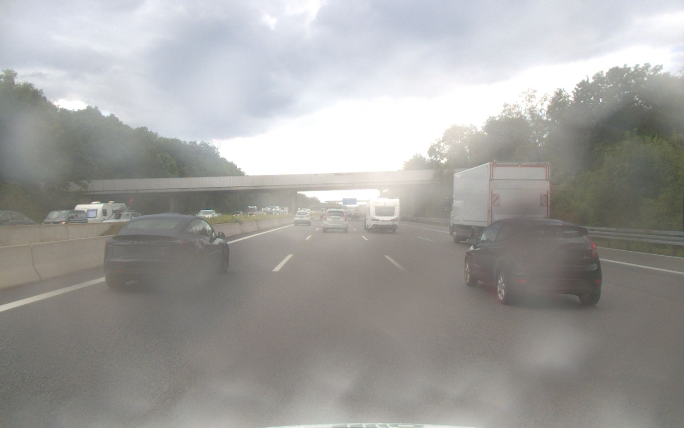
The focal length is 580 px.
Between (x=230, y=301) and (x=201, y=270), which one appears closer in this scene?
(x=230, y=301)

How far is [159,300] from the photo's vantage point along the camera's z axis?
9.49 m

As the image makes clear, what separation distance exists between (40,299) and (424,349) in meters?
7.07

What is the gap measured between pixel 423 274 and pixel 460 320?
235 inches

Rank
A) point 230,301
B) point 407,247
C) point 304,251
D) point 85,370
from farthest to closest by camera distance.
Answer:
1. point 407,247
2. point 304,251
3. point 230,301
4. point 85,370

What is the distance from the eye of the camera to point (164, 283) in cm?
954

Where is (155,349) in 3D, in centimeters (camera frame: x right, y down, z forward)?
(-212, 146, 635)

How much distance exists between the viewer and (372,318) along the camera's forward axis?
8.24 m

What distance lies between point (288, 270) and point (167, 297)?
5.94 m

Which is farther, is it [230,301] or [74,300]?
[230,301]

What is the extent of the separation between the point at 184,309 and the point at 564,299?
572 centimetres

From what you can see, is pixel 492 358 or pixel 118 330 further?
pixel 118 330

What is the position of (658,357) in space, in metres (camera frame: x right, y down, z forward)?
(3.31, 1.49, 6.13)

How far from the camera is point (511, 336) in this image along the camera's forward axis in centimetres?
718

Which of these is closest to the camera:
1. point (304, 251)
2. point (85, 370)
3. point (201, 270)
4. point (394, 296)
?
point (85, 370)

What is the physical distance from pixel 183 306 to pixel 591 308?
631cm

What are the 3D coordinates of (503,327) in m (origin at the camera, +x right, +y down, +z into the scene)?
(2.10, 1.50, 7.75)

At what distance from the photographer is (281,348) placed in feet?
20.9

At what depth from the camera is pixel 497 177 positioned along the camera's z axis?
22696mm

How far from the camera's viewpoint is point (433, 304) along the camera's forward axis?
31.7ft

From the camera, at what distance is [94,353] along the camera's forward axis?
616cm

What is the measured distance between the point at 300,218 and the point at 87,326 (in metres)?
57.5

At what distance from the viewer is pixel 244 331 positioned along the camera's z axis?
23.9 feet
